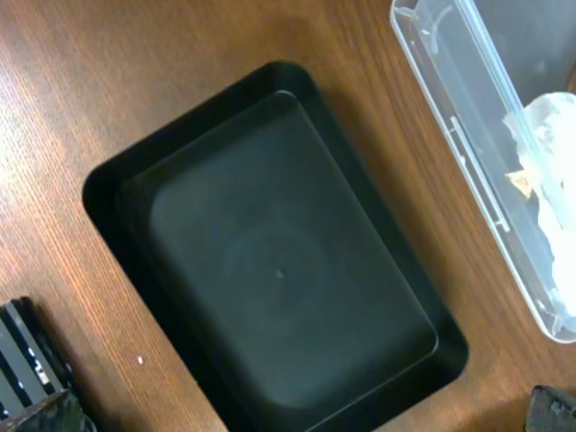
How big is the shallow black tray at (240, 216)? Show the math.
Actual span ≈ 28.1 cm
Edges: (181, 117), (373, 429)
Apparent span = √((373 − 181)² + (429 − 117)²) = 366 px
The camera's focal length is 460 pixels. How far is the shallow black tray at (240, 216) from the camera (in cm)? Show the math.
Distance = focal length × actual span / apparent span = 460 × 28.1 / 366 = 35.3 cm
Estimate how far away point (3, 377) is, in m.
0.344
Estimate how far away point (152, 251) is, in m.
0.362
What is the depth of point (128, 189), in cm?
35.7
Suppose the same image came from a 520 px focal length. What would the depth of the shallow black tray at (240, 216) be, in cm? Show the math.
Distance = focal length × actual span / apparent span = 520 × 28.1 / 366 = 39.9 cm
